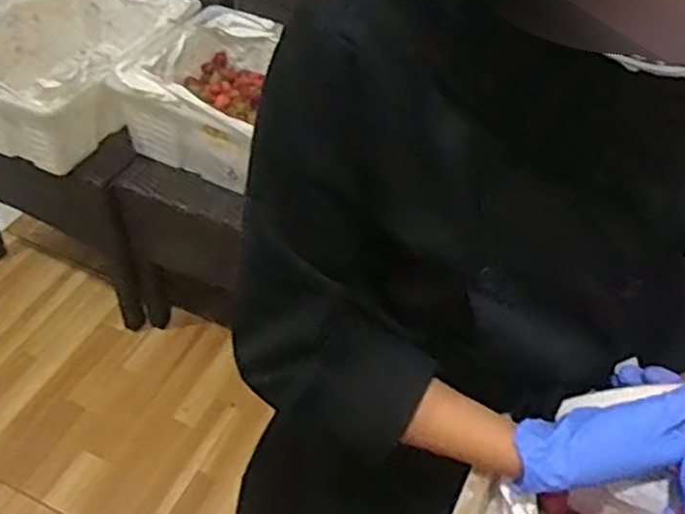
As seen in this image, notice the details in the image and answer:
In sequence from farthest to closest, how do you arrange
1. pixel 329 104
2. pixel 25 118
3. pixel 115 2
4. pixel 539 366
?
pixel 115 2, pixel 25 118, pixel 539 366, pixel 329 104

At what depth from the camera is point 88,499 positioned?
1477 mm

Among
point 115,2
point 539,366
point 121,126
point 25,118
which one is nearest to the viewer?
point 539,366

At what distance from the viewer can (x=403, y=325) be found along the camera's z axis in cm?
52.9

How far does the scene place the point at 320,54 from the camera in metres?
0.447

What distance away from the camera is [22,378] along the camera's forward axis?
62.43 inches

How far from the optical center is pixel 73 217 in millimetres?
1531

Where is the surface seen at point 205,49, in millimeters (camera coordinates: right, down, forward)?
(-269, -408, 1488)

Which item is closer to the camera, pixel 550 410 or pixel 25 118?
pixel 550 410

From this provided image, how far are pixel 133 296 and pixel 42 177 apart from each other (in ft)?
1.203

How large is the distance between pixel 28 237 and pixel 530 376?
1.561 meters

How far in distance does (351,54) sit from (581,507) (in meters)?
0.385

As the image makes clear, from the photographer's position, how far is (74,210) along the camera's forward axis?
1515 millimetres

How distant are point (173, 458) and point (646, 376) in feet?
3.853

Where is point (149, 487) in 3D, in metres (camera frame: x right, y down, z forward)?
(-0.364, 0.433, 1.496)

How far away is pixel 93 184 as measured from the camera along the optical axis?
1454mm

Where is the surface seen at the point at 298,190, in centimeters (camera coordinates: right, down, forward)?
(-2.9, -4.4, 50.0)

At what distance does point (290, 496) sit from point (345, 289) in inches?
13.62

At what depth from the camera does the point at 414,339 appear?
0.533 m

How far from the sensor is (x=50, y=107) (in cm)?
127.9

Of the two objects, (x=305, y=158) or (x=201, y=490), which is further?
(x=201, y=490)

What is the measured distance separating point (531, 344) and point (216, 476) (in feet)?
3.495

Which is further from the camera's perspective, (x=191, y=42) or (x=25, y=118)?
(x=191, y=42)
